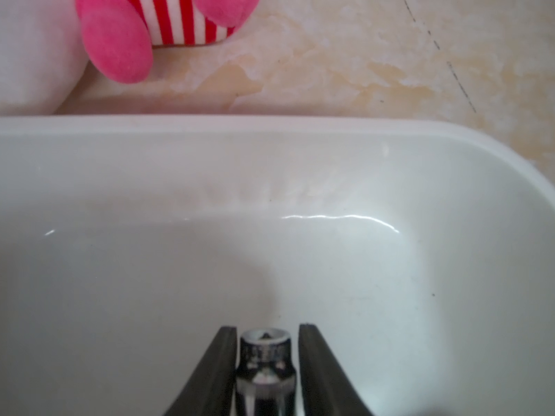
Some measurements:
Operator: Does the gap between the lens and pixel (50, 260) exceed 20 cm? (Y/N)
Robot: N.
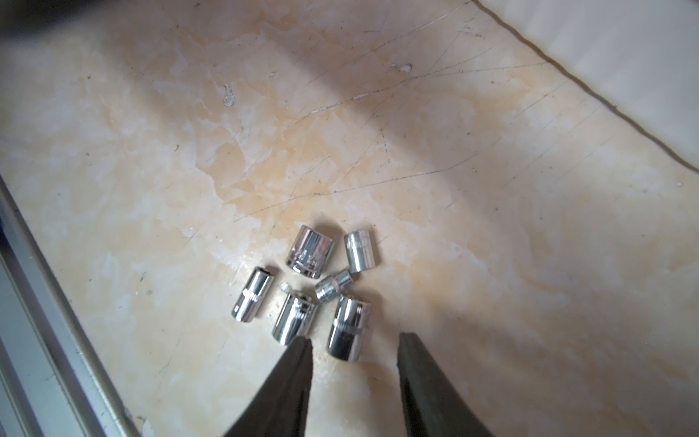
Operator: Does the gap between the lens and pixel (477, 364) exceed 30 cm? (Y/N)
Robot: N.
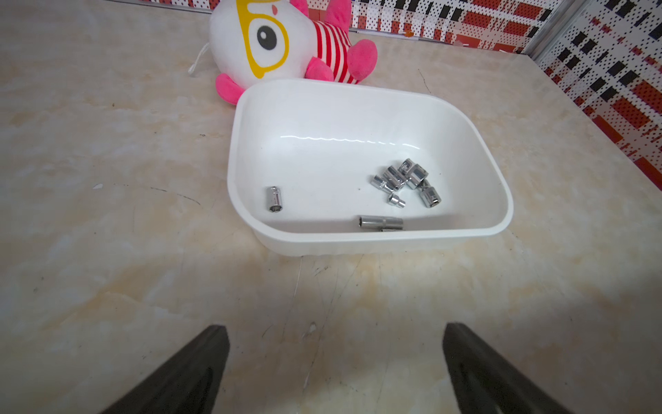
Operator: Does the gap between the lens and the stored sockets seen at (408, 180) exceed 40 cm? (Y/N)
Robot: N.
